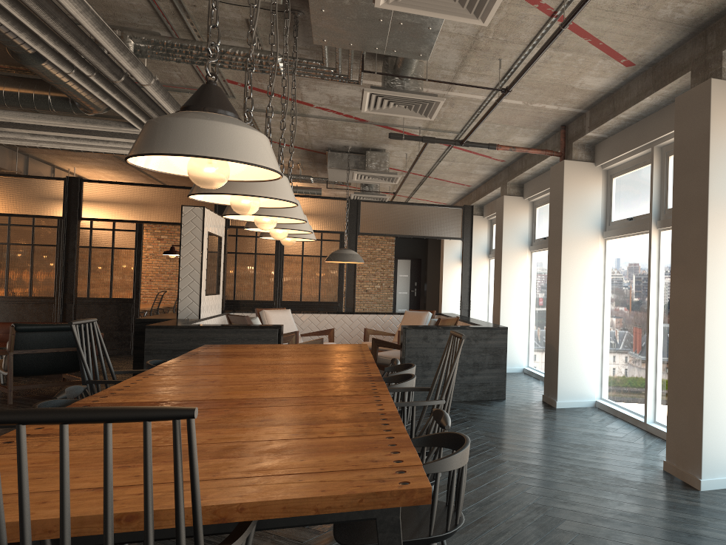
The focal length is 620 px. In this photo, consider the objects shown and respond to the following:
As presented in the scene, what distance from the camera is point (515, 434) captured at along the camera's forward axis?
17.0 ft

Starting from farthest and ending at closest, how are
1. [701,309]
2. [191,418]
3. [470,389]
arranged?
[470,389] > [701,309] > [191,418]

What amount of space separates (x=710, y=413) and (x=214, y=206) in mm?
8906

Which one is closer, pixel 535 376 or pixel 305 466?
pixel 305 466

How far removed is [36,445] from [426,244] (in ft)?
52.8

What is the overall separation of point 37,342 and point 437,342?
401 cm

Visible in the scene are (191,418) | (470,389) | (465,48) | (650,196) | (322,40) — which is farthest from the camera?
(470,389)

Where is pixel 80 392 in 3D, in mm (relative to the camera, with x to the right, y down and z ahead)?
(-1345, 606, 3696)

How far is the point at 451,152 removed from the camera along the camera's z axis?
27.8 ft

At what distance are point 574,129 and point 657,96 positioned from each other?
1.73m

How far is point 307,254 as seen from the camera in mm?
12062

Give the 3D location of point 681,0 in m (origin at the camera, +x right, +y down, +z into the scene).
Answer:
(1.91, -1.71, 3.45)

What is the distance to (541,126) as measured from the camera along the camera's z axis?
669 centimetres

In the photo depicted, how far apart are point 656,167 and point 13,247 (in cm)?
1037

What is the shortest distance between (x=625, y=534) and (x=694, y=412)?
1.11 metres

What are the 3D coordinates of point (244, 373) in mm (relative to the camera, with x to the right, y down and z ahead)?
(-575, 522, 3533)

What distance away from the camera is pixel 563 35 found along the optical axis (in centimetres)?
424

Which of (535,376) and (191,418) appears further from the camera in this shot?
(535,376)

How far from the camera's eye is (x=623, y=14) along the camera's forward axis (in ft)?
12.4

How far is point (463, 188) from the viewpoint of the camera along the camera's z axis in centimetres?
1138

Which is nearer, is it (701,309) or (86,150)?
(701,309)

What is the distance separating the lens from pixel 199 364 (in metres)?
3.94

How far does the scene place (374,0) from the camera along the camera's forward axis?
3.33 meters
